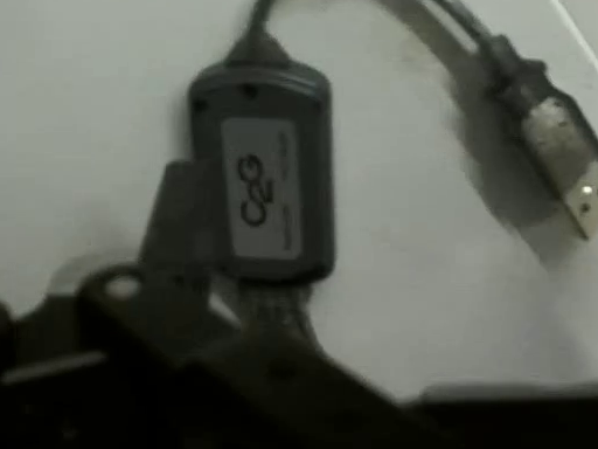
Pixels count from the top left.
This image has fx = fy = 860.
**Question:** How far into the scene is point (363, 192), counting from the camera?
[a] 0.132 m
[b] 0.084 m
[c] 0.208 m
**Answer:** c

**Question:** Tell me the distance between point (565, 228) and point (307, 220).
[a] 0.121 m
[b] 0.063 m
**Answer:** b

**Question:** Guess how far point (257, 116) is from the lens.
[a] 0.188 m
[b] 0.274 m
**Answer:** a

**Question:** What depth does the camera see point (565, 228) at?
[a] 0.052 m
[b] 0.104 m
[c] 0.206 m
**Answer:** c

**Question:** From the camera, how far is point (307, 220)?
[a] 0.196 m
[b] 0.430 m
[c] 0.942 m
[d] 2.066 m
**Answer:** a

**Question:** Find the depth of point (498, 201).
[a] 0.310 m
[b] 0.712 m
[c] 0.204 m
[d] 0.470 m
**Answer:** c

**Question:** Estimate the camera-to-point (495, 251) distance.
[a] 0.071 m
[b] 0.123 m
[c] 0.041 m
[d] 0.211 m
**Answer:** d

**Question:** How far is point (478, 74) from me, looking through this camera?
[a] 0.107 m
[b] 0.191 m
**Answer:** b

